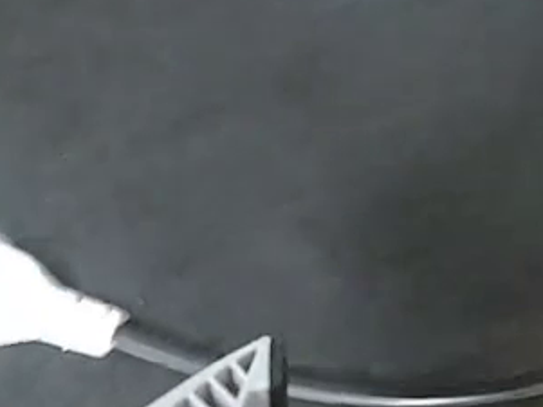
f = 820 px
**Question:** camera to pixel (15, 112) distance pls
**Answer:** 20.3 centimeters or so.

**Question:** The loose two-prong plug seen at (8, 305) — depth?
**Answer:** 18.6 centimeters, roughly.

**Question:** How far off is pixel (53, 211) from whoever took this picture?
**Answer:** Somewhere near 19.5 centimeters.

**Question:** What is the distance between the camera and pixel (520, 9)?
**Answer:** Approximately 18.0 centimeters.

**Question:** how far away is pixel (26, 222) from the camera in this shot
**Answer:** 19.7 centimeters, roughly.

